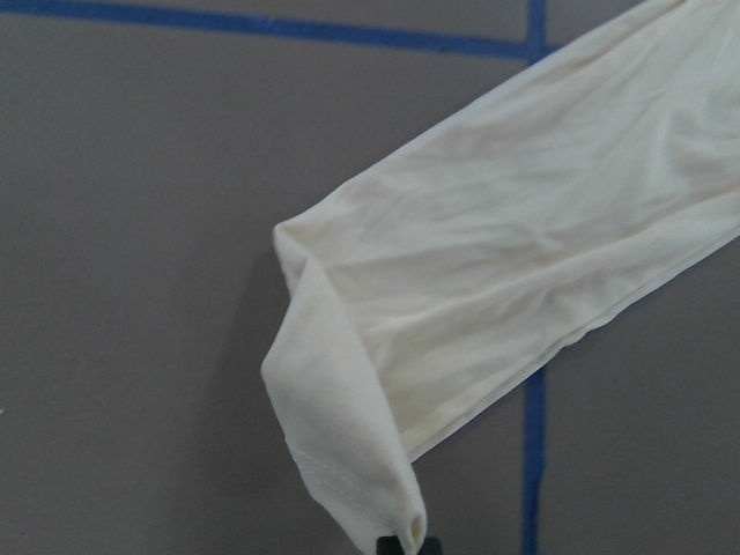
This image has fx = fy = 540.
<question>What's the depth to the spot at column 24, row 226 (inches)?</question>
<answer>Depth: 9.5 inches.</answer>
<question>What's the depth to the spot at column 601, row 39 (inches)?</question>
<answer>Depth: 11.1 inches.</answer>
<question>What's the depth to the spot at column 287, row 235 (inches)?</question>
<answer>Depth: 9.6 inches.</answer>
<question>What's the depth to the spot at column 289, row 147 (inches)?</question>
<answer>Depth: 10.3 inches.</answer>
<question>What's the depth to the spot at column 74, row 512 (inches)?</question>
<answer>Depth: 8.6 inches.</answer>
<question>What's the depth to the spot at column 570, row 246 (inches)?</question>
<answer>Depth: 10.3 inches.</answer>
